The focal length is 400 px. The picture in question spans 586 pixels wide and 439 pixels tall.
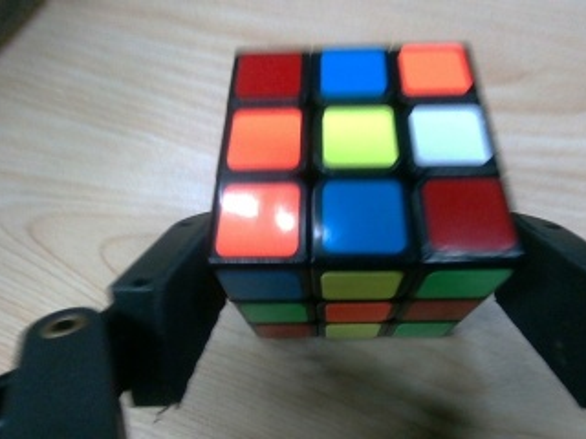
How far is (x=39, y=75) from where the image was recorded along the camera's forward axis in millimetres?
184

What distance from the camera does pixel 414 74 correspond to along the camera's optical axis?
0.08m

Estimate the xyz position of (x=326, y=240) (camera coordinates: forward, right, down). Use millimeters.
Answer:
(65, 6, 3)

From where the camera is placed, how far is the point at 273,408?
0.11 metres

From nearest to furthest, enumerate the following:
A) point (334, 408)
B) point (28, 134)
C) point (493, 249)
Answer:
point (493, 249)
point (334, 408)
point (28, 134)

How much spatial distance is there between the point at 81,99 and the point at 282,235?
150mm

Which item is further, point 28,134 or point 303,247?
point 28,134

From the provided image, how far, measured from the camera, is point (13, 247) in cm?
14.2

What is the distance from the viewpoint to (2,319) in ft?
0.43

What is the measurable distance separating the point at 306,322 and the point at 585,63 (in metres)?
0.17

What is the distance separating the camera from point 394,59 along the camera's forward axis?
81mm

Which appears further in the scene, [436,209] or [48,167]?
[48,167]

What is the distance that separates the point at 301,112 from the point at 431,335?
0.248 ft

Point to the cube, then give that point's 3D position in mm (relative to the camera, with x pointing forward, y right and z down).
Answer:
(359, 183), at (69, 12, -6)

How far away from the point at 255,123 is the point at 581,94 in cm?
15.0

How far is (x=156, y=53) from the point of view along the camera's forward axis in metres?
0.19

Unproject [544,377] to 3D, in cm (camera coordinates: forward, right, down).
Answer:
(10.6, 7.1, 4.5)

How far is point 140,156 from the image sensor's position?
157mm
